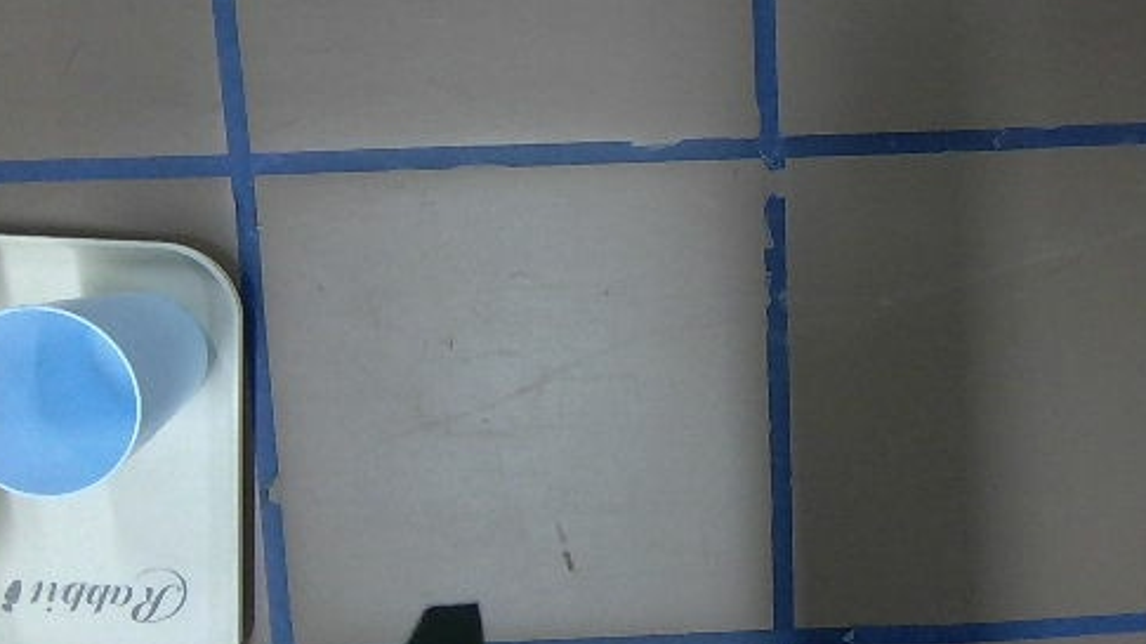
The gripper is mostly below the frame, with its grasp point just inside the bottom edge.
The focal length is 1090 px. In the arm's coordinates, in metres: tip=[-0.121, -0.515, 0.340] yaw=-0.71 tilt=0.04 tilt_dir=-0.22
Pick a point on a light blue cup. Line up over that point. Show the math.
Light blue cup: pixel (74, 380)
Going straight down, the gripper lands at: (735, 283)
Gap right in the picture ≈ -0.298 m
Gap up in the picture ≈ -0.033 m
Picture right, in the arm's axes = (cos(yaw), sin(yaw)) = (cos(-0.71), sin(-0.71)) = (0.758, -0.652)
Picture up, in the arm's axes = (-sin(yaw), cos(yaw)) = (0.652, 0.758)
Move = gap right · picture right + gap up · picture up = -0.298 · (0.758, -0.652) + (-0.033) · (0.652, 0.758) = (-0.247, 0.169) m
Target = tip + move = (-0.121, -0.515) + (-0.247, 0.169) = (-0.368, -0.346) m
Length of the move = √((-0.247)² + 0.169²) = 0.299 m
Lined up before moving (within 0.02 m)? 0.299 ≥ 0.02, so no
